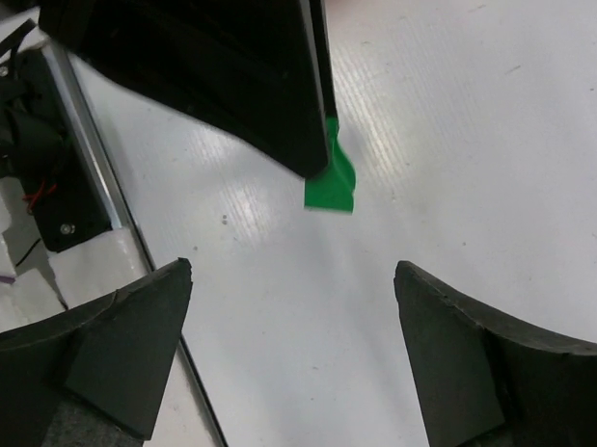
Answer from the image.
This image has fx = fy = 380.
Guess how far pixel (x=359, y=127) is from the lens. Roughly is fine.
Answer: ~14 inches
Find the depth of pixel (x=459, y=135). Roughly is fine.
Answer: ~13 inches
Where along the depth axis is pixel (x=134, y=333), counting from the camera? Roughly is fine.
Answer: ~4 inches
Quick one: depth of pixel (x=224, y=44)? Roughly is fine.
Answer: ~4 inches
Please tell me the depth of pixel (x=504, y=17) as seen from the camera. Roughly is fine.
Answer: ~13 inches
